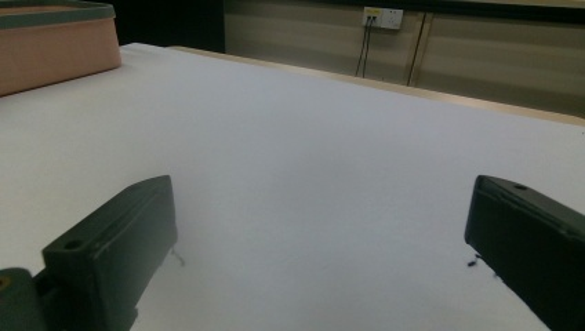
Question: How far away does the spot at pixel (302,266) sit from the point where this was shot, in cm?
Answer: It's about 17.6 cm away.

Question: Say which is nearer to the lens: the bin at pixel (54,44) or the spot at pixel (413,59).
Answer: The bin at pixel (54,44).

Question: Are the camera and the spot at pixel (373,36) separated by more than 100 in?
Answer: no

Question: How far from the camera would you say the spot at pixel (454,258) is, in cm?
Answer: Looks like 18.3 cm.

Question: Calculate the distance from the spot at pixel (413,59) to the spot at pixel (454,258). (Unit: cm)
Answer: They're about 142.0 cm apart.

